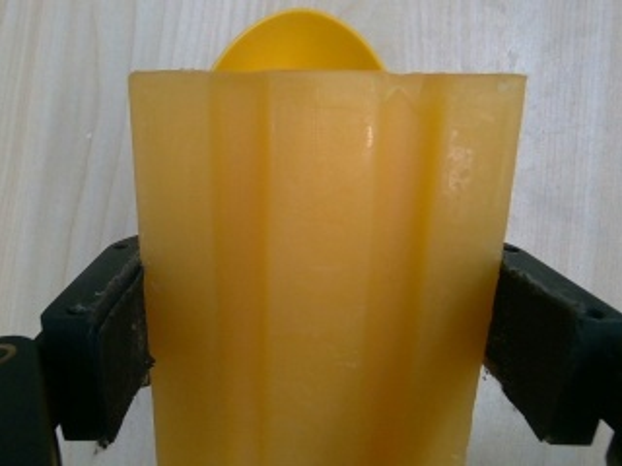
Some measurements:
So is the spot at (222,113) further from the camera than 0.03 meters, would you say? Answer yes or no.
yes

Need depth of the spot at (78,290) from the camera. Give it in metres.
0.068 meters

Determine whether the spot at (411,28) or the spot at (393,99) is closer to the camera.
the spot at (393,99)

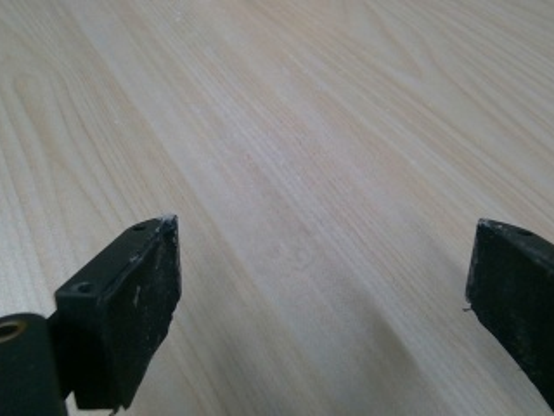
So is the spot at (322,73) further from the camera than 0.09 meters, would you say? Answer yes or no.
yes

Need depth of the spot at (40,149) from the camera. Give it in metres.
0.153 meters

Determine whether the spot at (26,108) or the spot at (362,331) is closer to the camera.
the spot at (362,331)

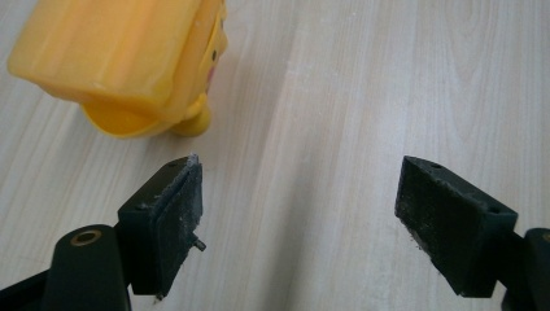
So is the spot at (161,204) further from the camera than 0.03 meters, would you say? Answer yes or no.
yes

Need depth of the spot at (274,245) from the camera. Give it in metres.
0.173 meters

